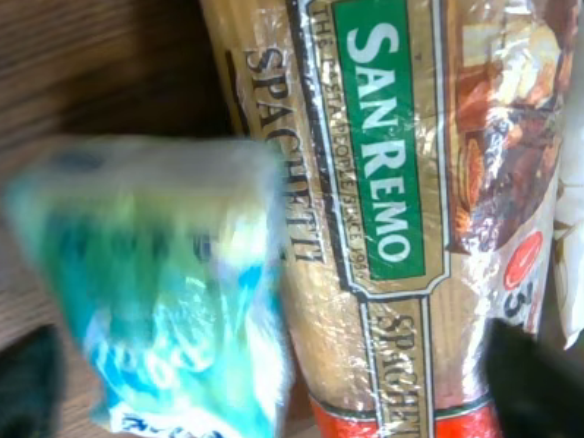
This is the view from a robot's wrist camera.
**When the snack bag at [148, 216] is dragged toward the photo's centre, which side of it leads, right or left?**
right

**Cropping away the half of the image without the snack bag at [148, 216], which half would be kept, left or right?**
left

